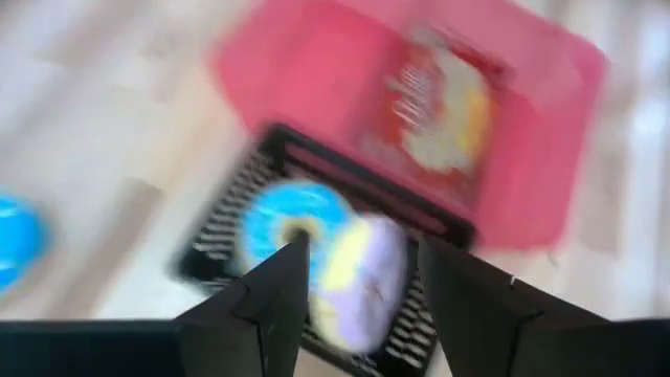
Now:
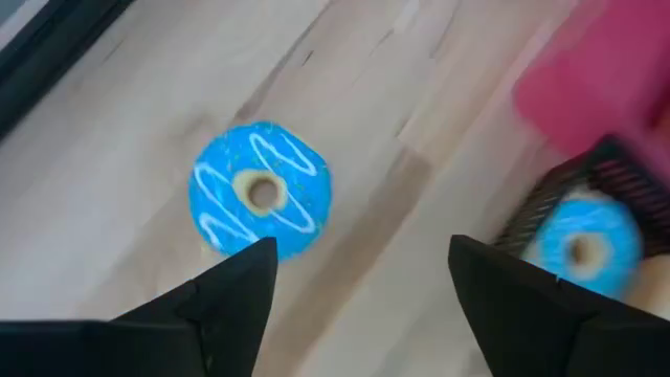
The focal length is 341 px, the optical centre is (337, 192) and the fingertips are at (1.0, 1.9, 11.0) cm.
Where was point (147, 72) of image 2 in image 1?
out of view
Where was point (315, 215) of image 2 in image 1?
[14, 251]
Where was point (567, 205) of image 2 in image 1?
[272, 191]
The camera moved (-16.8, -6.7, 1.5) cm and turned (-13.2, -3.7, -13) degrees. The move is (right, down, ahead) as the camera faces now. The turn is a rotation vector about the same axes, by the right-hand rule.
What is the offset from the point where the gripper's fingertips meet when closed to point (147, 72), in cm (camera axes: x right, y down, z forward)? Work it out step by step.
Match in image 1: out of view, so can't triangulate
Depth by eye ≈ 21.3 cm
Right of the camera ≈ -12.0 cm
Down from the camera ≈ -7.6 cm
Offset = (right, down, depth) - fingertips = (-12.0, -7.6, 21.3) - (1.0, 1.9, 11.0) = (-13.0, -9.5, 10.3) cm
Between the fingers? no
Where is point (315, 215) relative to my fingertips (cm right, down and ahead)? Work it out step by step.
Match in image 1: (14, 251)
Lens distortion: small
Corrected for the turn = (14, 251) rotated by (13.2, 3.7, 13) degrees = (54, 103)
Parallax in x = 54 - 315 = -261 px
Pixels from centre = 54 - 337 = -283 px
Depth = (focal length × move right - pixels from centre × move ahead) / parallax = (341 × (-16.8) - (-283) × 1.5) / (-261) = (-5728.8 - (-424.5)) / (-261) = -5304.3 / (-261) = 20.3 cm
Right of the camera = (x - centre x) × depth / focal length = (315 - 337) × 20.3 / 341 = -1.3 cm
Down from the camera = (y - centre y) × depth / focal length = (215 - 192) × 20.3 / 341 = 1.4 cm
Offset = (right, down, depth) - fingertips = (-1.3, 1.4, 20.3) - (1.0, 1.9, 11.0) = (-2.3, -0.5, 9.3) cm
Between the fingers? no
